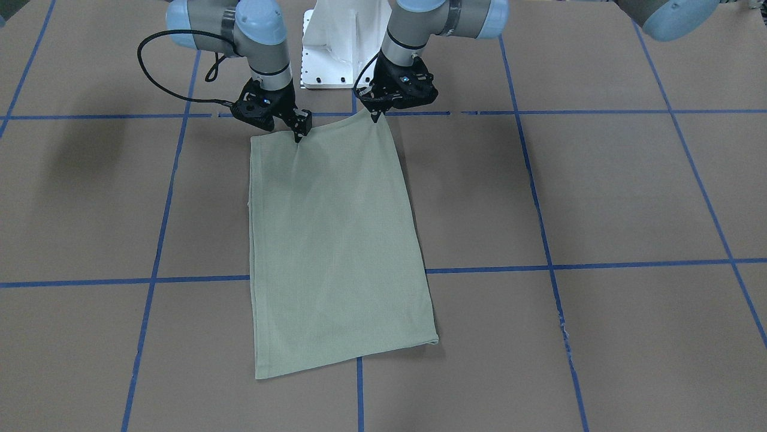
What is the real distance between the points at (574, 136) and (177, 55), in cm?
101.7
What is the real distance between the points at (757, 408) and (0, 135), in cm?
164.3
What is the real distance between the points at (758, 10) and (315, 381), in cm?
156.4
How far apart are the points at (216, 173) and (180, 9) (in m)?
0.343
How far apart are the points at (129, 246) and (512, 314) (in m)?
0.782
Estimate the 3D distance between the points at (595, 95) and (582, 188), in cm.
28.9
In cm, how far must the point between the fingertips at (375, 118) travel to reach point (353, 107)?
11.8
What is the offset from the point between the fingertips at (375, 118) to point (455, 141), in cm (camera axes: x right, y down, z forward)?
18.9, 4.0, 6.3
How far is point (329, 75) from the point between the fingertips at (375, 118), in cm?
21.1
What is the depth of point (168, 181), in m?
0.901
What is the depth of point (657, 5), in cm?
73.6
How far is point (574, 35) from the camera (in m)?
1.142
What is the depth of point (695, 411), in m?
0.753
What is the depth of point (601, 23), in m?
1.169
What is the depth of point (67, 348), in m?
0.752
